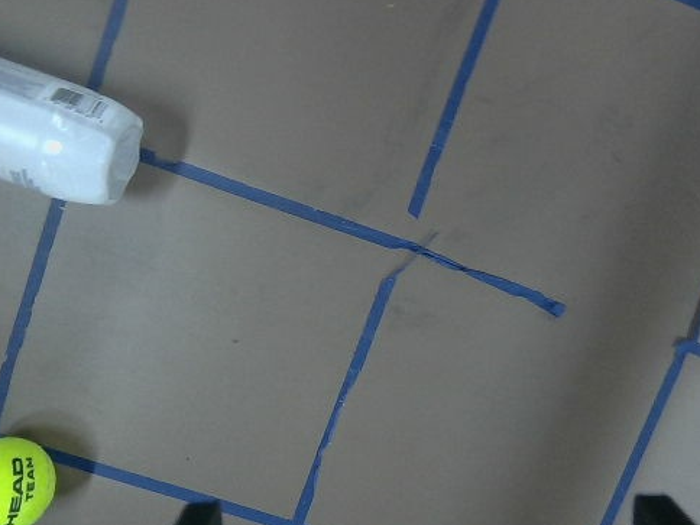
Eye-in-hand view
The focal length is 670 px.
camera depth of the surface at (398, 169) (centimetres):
48.9
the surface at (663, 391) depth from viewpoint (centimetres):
51.7
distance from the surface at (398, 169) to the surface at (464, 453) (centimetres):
22.5
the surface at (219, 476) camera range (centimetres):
51.7
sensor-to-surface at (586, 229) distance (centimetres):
49.8
